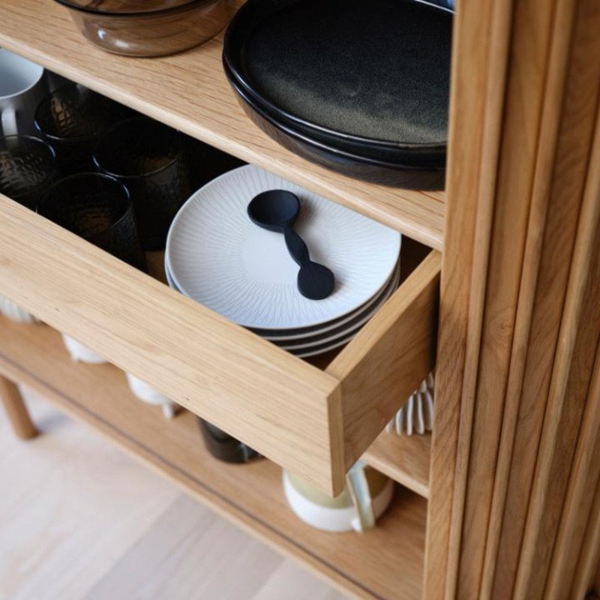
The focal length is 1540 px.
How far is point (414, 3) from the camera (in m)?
1.351
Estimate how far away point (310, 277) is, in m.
1.336
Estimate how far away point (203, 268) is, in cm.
137.8
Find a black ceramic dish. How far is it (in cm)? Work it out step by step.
Location: (337, 154)
Endpoints: (225, 72), (441, 189)
Apparent span = sqrt((441 - 225)**2 + (189 - 72)**2) = 246 px
Real span ~ 19.5 cm
Depth = focal length * real span / apparent span = 1540 * 19.5 / 246 = 122.1 cm
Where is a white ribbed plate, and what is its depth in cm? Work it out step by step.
Location: (264, 257)
Endpoints: (167, 241), (392, 268)
Apparent span = sqrt((392 - 167)**2 + (268 - 241)**2) = 227 px
Real span ~ 20.3 cm
Depth = focal length * real span / apparent span = 1540 * 20.3 / 227 = 137.7 cm
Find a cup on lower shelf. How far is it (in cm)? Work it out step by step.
Location: (345, 505)
Endpoints: (289, 504), (392, 496)
Apparent span = sqrt((392 - 289)**2 + (504 - 496)**2) = 103 px
Real span ~ 11.1 cm
Depth = focal length * real span / apparent span = 1540 * 11.1 / 103 = 166.0 cm
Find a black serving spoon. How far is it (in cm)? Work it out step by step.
Location: (283, 223)
Endpoints: (263, 192), (325, 297)
Apparent span = sqrt((325 - 263)**2 + (297 - 192)**2) = 122 px
Real span ~ 11.1 cm
Depth = focal length * real span / apparent span = 1540 * 11.1 / 122 = 140.1 cm
